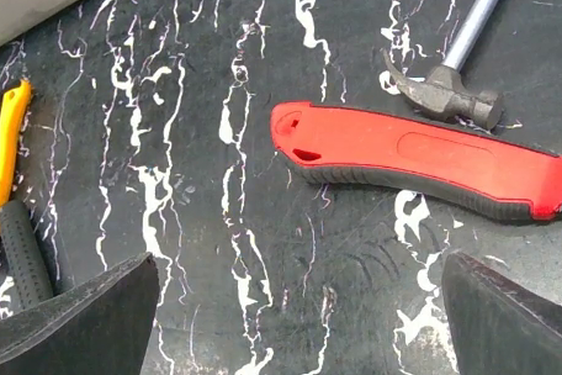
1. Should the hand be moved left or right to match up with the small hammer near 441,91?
right
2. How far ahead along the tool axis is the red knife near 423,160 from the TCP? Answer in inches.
3.1
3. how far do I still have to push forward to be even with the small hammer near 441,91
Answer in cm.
11.1
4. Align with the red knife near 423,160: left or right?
right
